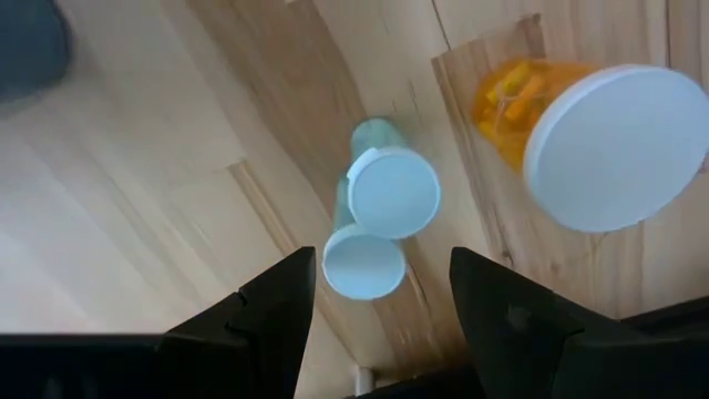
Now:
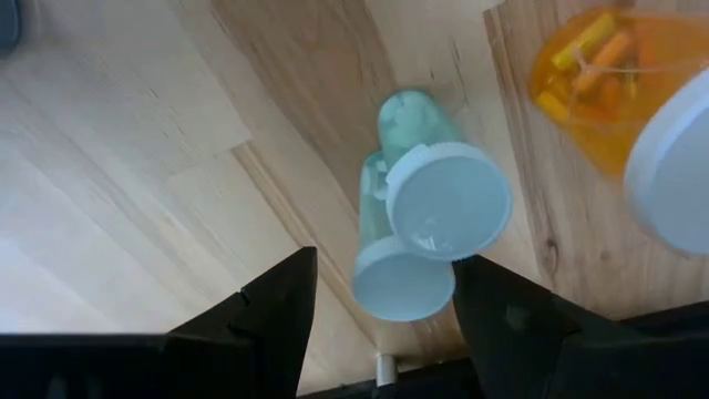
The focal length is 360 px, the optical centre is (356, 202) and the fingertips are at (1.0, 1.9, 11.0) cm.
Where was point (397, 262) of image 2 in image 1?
[357, 242]
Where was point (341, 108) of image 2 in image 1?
[321, 132]
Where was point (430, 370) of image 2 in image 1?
[406, 382]
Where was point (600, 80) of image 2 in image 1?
[525, 112]
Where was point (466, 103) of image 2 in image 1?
[423, 130]
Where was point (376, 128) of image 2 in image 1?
[349, 149]
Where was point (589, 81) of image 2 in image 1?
[516, 112]
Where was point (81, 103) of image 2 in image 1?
[105, 126]
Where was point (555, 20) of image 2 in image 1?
[487, 67]
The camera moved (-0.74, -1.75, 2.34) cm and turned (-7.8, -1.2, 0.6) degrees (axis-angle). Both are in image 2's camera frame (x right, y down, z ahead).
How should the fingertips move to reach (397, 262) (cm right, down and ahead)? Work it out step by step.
In image 1: (357, 242)
Lens distortion: small
Without the rotation = (357, 242) rotated by (7.8, 1.2, -0.6) degrees = (365, 193)
Parallax in y = 193 − 262 = -69 px
Pixels from centre = 193 − 202 = -9 px
Depth = (focal length × move down − pixels from centre × move ahead) / parallax = (360 × (-1.75) − (-9) × 2.34) / (-69) = (-630 − (-21.06)) / (-69) = -608.94 / (-69) = 8.8 cm
Right of the camera = (x − centre x) × depth / focal length = (397 − 356) × 8.8 / 360 = 1.0 cm
Down from the camera = (y − centre y) × depth / focal length = (262 − 202) × 8.8 / 360 = 1.5 cm
From the fingertips = (right, down, depth) − fingertips = (1.0, 1.5, 8.8) − (1.0, 1.9, 11.0) = (0.0, -0.4, -2.2) cm
Between the fingers? maybe
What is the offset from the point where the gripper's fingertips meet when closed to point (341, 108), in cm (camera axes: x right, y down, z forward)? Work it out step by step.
In image 1: (321, 132)
Lens distortion: small
Without the rotation = (321, 132) rotated by (7.8, 1.2, -0.6) degrees = (326, 80)
Parallax in y = 80 − 108 = -28 px
Pixels from centre = 80 − 202 = -122 px
Depth = (focal length × move down − pixels from centre × move ahead) / parallax = (360 × (-1.75) − (-122) × 2.34) / (-28) = (-630 − (-285.48)) / (-28) = -344.52 / (-28) = 12.3 cm
Right of the camera = (x − centre x) × depth / focal length = (341 − 356) × 12.3 / 360 = -0.5 cm
Down from the camera = (y − centre y) × depth / focal length = (108 − 202) × 12.3 / 360 = -3.2 cm
From the fingertips = (right, down, depth) − fingertips = (-0.5, -3.2, 12.3) − (1.0, 1.9, 11.0) = (-1.5, -5.1, 1.3) cm
Between the fingers? no
